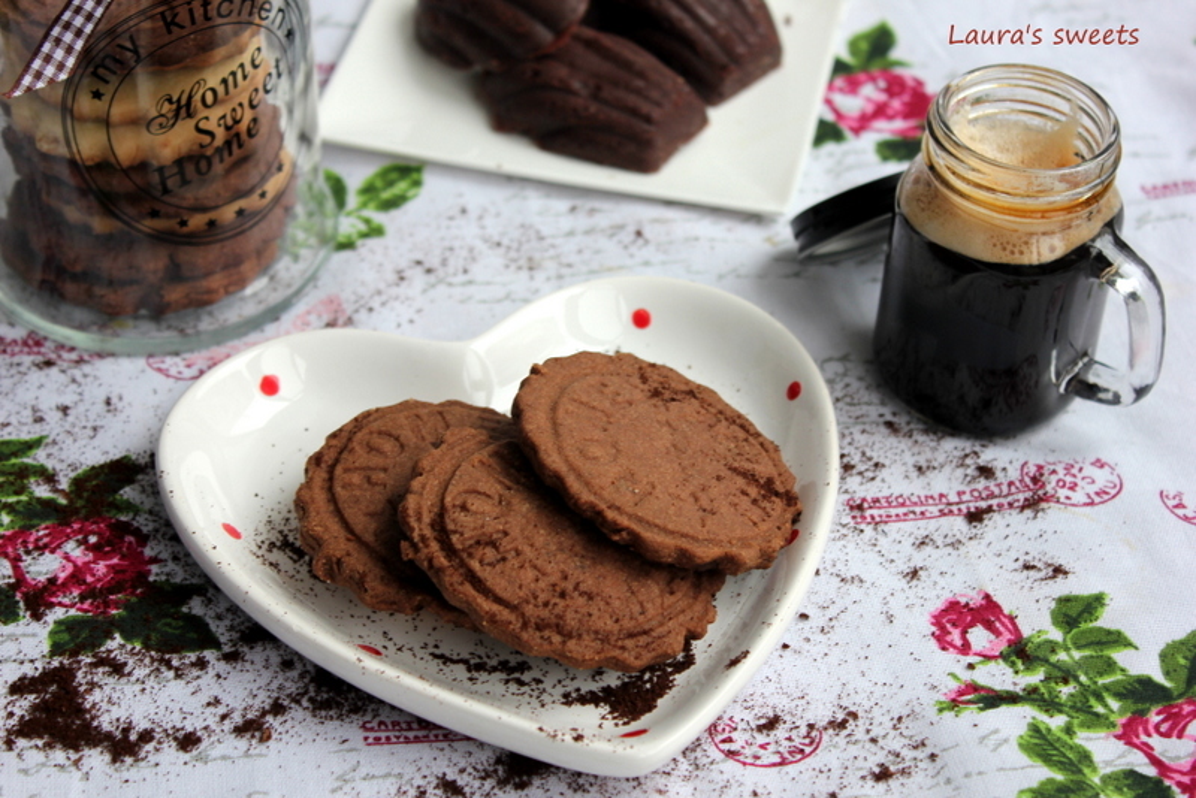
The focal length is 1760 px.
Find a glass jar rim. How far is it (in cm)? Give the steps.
Position in the image: (1029, 84)
Edges: (935, 100), (1119, 124)
Size in the image = √((1119 - 935)² + (124 - 100)²) = 186 px
Physical size ≈ 4.6 cm
Depth = focal length × physical size / size in the image = 1760 × 4.6 / 186 = 43.5 cm
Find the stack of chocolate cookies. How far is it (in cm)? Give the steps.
Position in the image: (555, 510)
Edges: (299, 514), (797, 505)
Size in the image = √((797 - 299)² + (514 - 505)²) = 498 px
Physical size ≈ 11.3 cm
Depth = focal length × physical size / size in the image = 1760 × 11.3 / 498 = 39.9 cm
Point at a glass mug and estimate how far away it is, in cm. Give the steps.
Position in the image: (1011, 259)
Edges: (1002, 432), (1023, 67)
Size in the image = √((1023 - 1002)² + (432 - 67)²) = 366 px
Physical size ≈ 9.2 cm
Depth = focal length × physical size / size in the image = 1760 × 9.2 / 366 = 44.2 cm
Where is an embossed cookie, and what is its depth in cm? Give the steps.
Position in the image: (544, 564)
Edges: (413, 483), (682, 647)
Size in the image = √((682 - 413)² + (647 - 483)²) = 315 px
Physical size ≈ 7.0 cm
Depth = focal length × physical size / size in the image = 1760 × 7.0 / 315 = 39.1 cm
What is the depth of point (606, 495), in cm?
38.9
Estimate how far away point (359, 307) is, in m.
0.51
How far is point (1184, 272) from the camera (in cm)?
51.7
